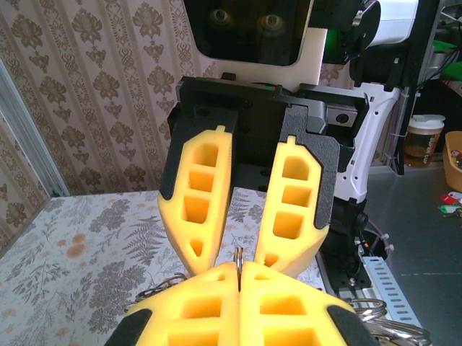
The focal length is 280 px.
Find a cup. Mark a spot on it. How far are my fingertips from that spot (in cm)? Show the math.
Where the fingertips would meet: at (238, 276), depth ≈ 9.4 cm
Cup: at (426, 127), depth ≈ 73.4 cm
Ahead = object depth - fingertip depth = 73.4 - 9.4 = 64.0 cm
Right of the fingertips ≈ 50.7 cm
Down from the fingertips ≈ -15.5 cm
Distance = √(ahead² + right² + down²) = √(64.0² + 50.7² + (-15.5)²) = 83.1 cm
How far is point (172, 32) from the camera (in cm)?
64.2
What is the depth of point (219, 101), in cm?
13.6
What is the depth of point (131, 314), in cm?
6.2
